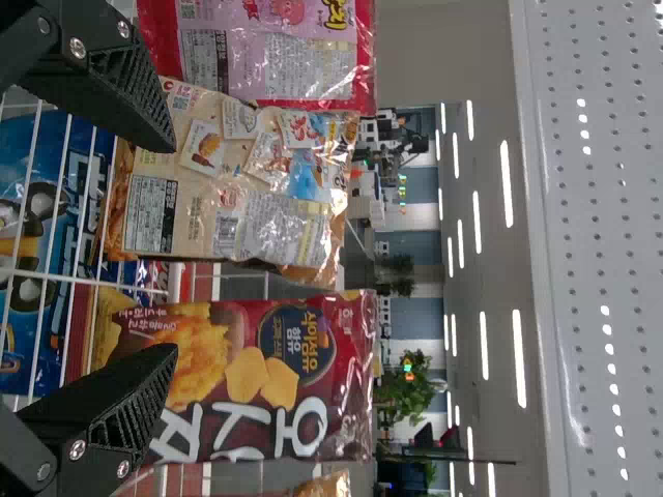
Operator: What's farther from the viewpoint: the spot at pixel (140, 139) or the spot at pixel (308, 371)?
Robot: The spot at pixel (308, 371)
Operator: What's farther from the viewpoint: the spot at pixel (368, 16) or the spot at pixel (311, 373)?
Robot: The spot at pixel (368, 16)
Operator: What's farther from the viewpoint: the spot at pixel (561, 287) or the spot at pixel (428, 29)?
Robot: The spot at pixel (428, 29)
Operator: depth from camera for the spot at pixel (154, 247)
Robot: 32.1 centimetres
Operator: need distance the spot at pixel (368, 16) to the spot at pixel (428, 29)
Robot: 160.1 centimetres
